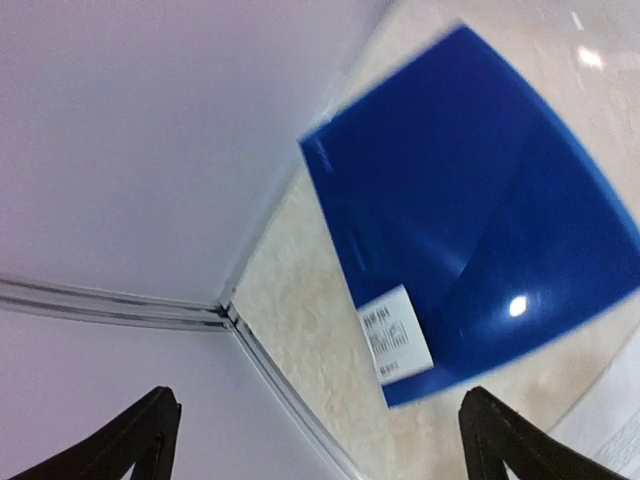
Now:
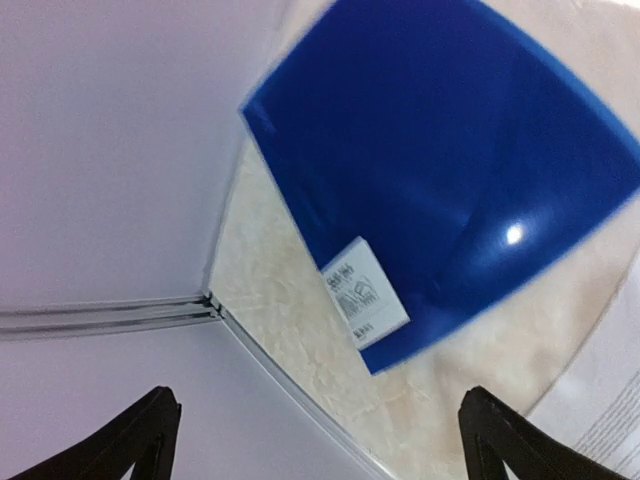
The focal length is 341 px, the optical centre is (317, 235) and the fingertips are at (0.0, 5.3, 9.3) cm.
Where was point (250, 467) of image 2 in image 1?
[250, 475]
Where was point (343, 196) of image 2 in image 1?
[390, 246]
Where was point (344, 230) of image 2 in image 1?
[385, 276]
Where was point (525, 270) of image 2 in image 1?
[539, 337]
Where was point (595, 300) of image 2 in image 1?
[591, 370]
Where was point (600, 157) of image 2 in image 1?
[607, 242]
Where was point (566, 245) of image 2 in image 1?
[575, 322]
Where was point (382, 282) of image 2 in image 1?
[414, 329]
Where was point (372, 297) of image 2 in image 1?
[403, 340]
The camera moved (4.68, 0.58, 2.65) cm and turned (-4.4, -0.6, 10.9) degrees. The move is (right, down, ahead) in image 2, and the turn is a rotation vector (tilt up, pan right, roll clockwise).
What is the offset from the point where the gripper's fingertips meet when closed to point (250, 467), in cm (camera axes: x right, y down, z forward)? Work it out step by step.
Same point in image 1: (250, 475)
Lens distortion: too large to triangulate
Depth ≈ 28.1 cm
Right of the camera ≈ -6.7 cm
Down from the camera ≈ 23.1 cm
Offset = (right, down, depth) - fingertips = (-6.7, 23.1, 28.1) - (0.0, 5.3, 9.3) = (-6.7, 17.8, 18.8) cm
Is that point where the fingertips would close? no
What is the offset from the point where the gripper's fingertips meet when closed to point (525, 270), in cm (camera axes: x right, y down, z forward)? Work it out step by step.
Same point in image 1: (539, 337)
Lens distortion: too large to triangulate
Depth ≈ 18.5 cm
Right of the camera ≈ 13.0 cm
Down from the camera ≈ 2.2 cm
Offset = (right, down, depth) - fingertips = (13.0, 2.2, 18.5) - (0.0, 5.3, 9.3) = (13.0, -3.1, 9.2) cm
Is that point where the fingertips would close? no
